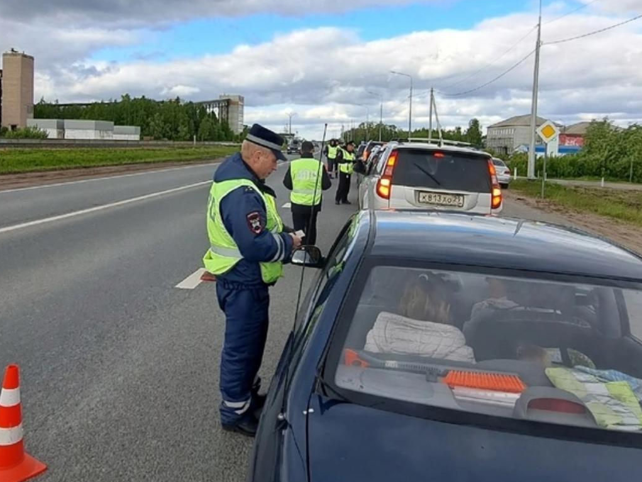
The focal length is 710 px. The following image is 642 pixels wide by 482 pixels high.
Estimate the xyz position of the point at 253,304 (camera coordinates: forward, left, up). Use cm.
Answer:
(396, 38, -35)

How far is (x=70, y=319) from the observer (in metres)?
6.23

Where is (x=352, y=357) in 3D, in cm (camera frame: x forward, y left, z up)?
(249, -11, -40)

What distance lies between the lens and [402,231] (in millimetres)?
3207

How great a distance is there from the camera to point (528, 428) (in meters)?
2.15

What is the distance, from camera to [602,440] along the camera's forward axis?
2126 mm

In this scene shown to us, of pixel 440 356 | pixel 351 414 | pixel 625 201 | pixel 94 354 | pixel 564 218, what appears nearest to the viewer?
pixel 351 414

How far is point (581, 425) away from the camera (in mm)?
2212

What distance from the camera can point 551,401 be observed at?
91.9 inches

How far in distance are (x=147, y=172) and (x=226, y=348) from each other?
29.5 metres

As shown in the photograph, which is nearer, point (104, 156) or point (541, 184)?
point (541, 184)

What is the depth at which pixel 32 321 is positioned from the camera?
20.1ft

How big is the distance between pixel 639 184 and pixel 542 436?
49595 mm

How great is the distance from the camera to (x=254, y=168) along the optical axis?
4034 mm

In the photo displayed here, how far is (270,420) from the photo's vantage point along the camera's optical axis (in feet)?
7.40

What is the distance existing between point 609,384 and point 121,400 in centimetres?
298

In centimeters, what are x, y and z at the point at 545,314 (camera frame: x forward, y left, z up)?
(304, -94, -31)

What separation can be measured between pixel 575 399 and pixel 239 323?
6.69 ft

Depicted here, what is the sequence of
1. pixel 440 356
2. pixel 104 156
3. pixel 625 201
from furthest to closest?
pixel 104 156
pixel 625 201
pixel 440 356

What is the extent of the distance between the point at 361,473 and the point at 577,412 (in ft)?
2.70

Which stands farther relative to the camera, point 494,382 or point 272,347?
point 272,347

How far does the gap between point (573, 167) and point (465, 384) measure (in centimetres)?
5682

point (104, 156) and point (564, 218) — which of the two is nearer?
point (564, 218)
